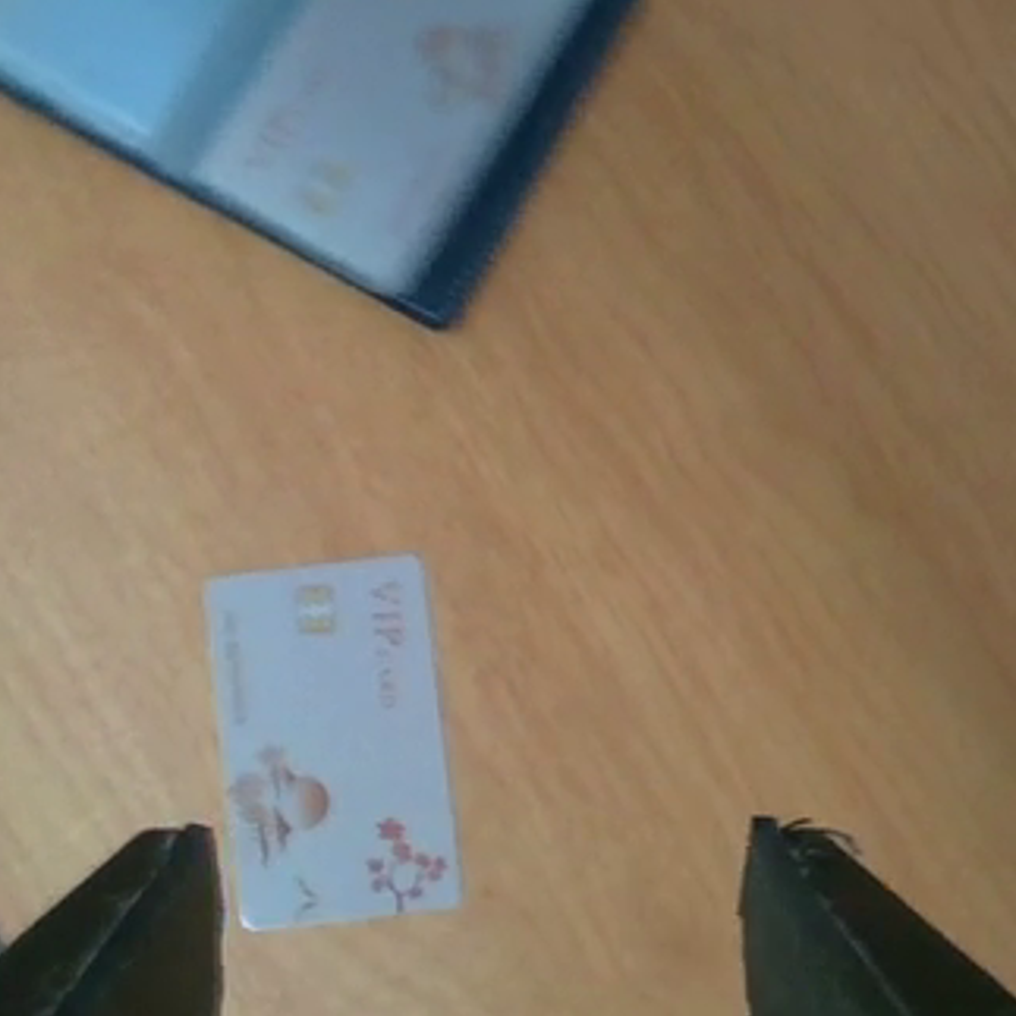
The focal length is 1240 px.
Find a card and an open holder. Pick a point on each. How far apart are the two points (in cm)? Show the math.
Card: pixel (331, 740), depth ~ 29.8 cm
Open holder: pixel (278, 39), depth ~ 30.3 cm
Gap in the image plane ~ 17.1 cm
Depth gap = 30.3 - 29.8 = 0.5 cm
Total distance = sqrt(gap in the image plane**2 + depth gap**2) = sqrt(17.1**2 + 0.5**2) = 17.1 cm
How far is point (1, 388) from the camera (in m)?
0.307
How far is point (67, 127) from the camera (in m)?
0.305
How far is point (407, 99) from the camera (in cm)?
30.1
